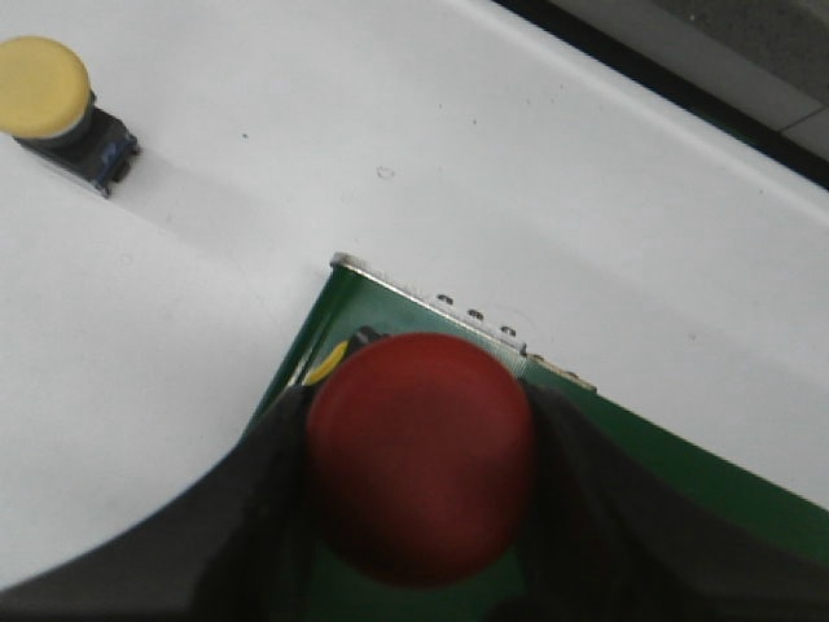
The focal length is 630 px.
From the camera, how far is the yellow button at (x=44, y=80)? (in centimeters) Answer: 22.6 cm.
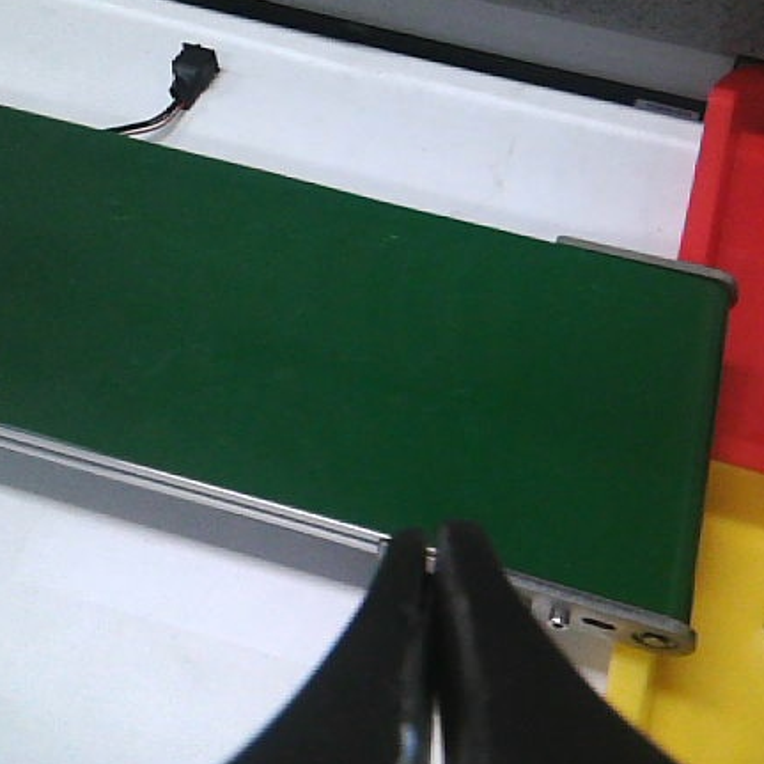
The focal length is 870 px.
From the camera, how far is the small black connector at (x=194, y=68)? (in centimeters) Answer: 51.9 cm.
